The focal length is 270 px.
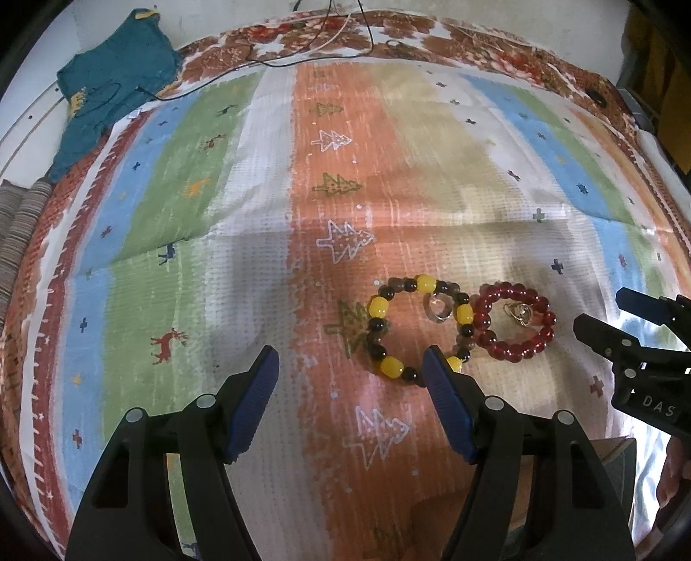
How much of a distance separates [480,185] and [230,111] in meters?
0.33

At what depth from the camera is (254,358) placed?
0.15 m

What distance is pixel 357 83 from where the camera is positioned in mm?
310

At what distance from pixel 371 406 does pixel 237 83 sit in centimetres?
50.2

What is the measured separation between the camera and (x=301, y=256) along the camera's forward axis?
18.6 centimetres

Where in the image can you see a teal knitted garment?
[112,82]

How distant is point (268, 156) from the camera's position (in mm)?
236

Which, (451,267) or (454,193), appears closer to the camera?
(451,267)

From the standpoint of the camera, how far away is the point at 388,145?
0.25 metres

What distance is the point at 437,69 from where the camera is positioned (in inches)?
14.50

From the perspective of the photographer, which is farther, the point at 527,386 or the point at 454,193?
the point at 454,193

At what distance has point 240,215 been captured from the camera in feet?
0.66

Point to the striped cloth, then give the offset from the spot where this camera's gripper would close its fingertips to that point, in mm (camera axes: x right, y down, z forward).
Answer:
(345,172), offset (-4, -137, 96)

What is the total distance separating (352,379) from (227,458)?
0.10 m

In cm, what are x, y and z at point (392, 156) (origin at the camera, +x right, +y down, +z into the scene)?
(4.2, -12.7, 23.8)

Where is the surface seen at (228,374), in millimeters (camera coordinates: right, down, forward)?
(-77, 57, 148)

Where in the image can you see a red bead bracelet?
[536, 340]

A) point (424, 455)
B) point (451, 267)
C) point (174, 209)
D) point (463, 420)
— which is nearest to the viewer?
point (463, 420)

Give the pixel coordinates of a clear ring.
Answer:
(441, 307)

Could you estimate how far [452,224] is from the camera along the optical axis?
0.20 metres

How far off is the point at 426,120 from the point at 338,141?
121 mm

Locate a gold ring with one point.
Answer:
[523, 313]
